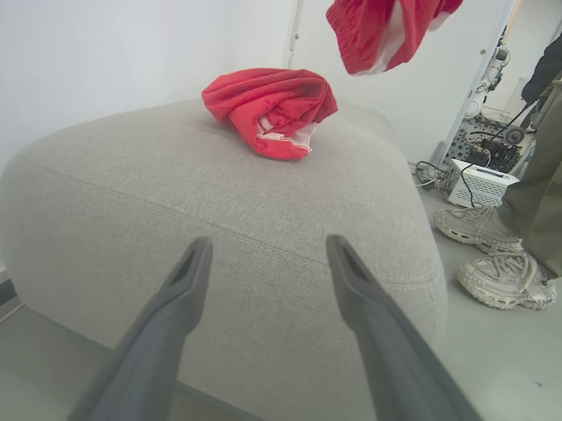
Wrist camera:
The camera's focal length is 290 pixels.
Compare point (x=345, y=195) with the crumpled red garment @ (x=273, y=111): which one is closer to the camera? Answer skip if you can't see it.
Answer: point (x=345, y=195)
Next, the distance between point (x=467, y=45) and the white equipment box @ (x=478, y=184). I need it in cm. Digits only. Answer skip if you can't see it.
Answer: 65.6
